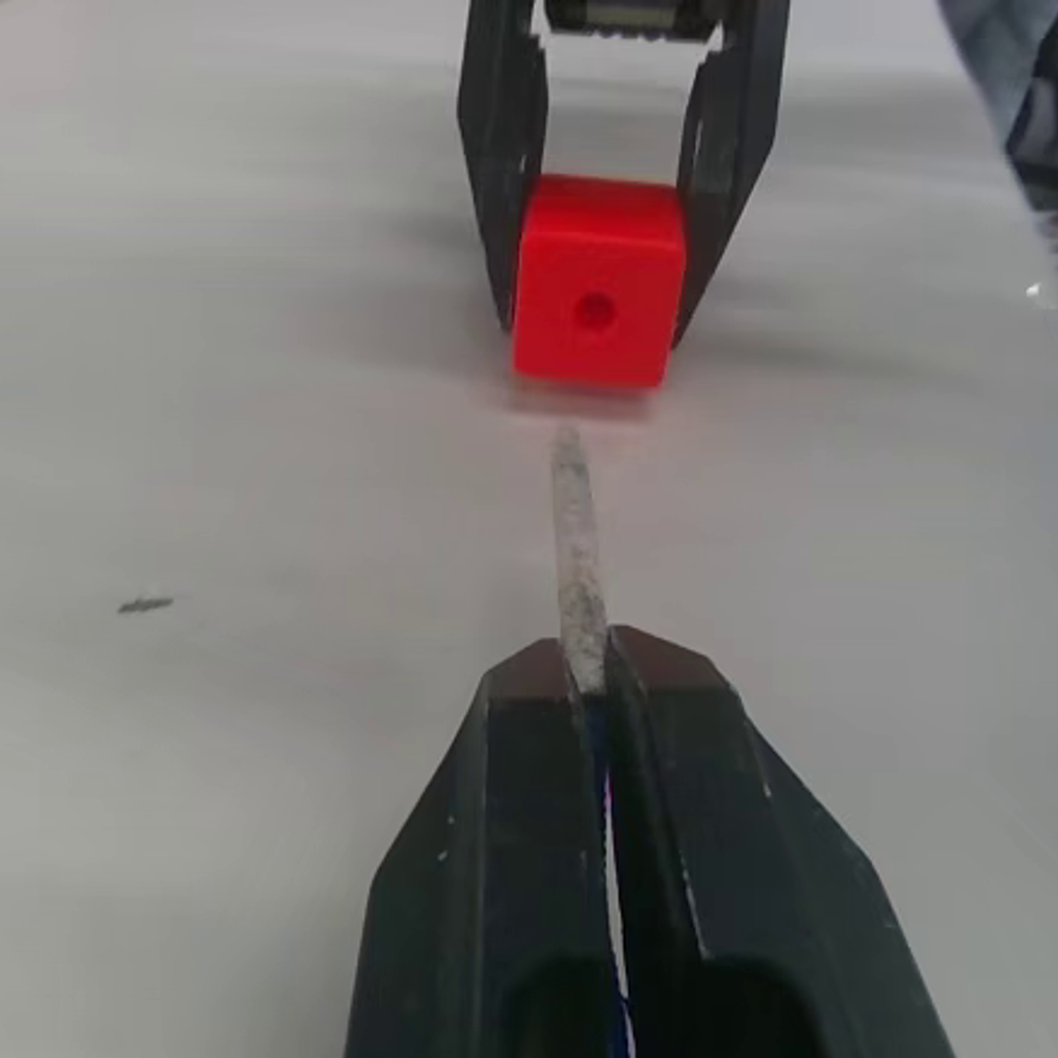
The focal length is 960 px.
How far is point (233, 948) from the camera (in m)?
0.107
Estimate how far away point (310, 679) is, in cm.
13.6
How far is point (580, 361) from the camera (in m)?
0.174
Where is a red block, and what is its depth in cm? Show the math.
Location: (597, 276)
Opposite edges: (518, 274), (679, 292)
Apparent span = √((679 − 518)² + (292 − 274)²) = 162 px
Actual span ≈ 2.8 cm
Depth = focal length × actual span / apparent span = 960 × 2.8 / 162 = 16.6 cm
